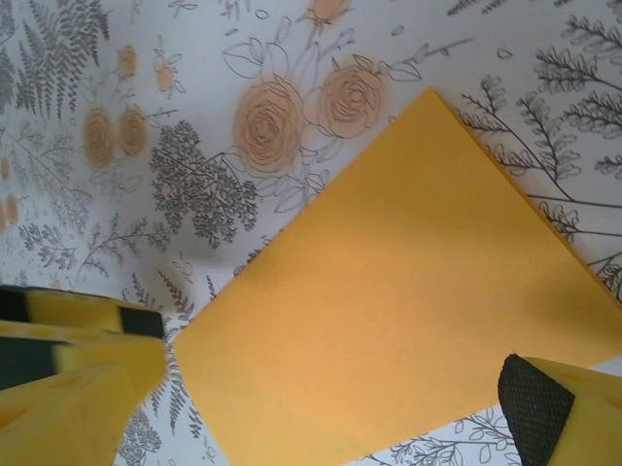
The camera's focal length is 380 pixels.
is the paper at <367, 330> left of the jaws
=> No.
Depth of the paper at <367, 330> from the viewer? Tell me briefly.
=> 145 millimeters, roughly.
